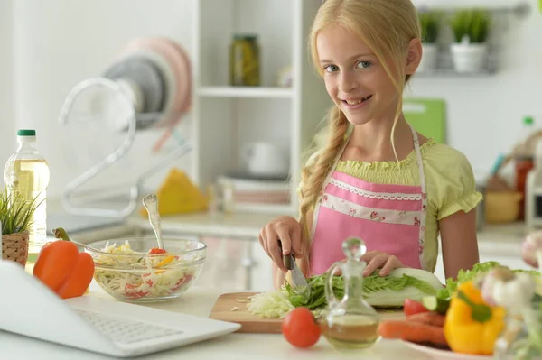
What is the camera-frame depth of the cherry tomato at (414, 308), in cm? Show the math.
Edges: (403, 311), (429, 311)
Real size across the view: about 3.8 cm
Apparent size = 429 - 403 = 26 px
Focal length: about 1280 px
Depth = focal length * real size / apparent size = 1280 * 3.8 / 26 = 187.1 cm
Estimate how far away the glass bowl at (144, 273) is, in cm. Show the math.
Edges: (84, 250), (205, 245)
Real size across the view: about 20.4 cm
Apparent size = sqrt((205 - 84)^2 + (250 - 245)^2) = 121 px
Depth = focal length * real size / apparent size = 1280 * 20.4 / 121 = 215.8 cm
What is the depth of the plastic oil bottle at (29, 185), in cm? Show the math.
Edges: (28, 129), (28, 253)
Real size across the view: about 22.0 cm
Apparent size = 253 - 129 = 124 px
Depth = focal length * real size / apparent size = 1280 * 22.0 / 124 = 227.1 cm
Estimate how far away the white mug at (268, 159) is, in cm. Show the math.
Edges: (243, 159), (286, 159)
Real size across the view: about 12.4 cm
Apparent size = 286 - 243 = 43 px
Depth = focal length * real size / apparent size = 1280 * 12.4 / 43 = 369.1 cm
